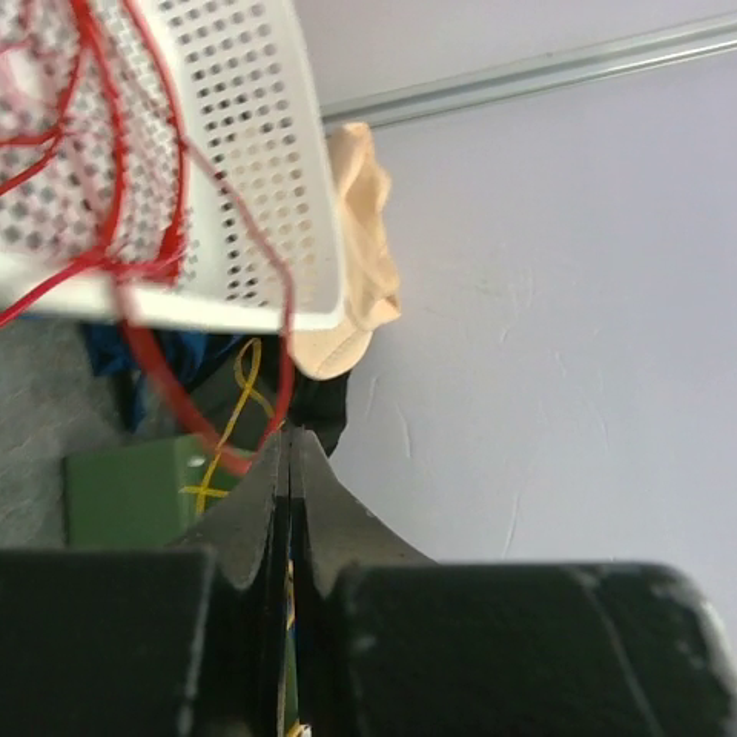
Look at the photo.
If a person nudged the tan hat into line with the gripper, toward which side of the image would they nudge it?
Left.

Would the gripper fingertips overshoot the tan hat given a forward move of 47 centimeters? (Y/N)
Y.

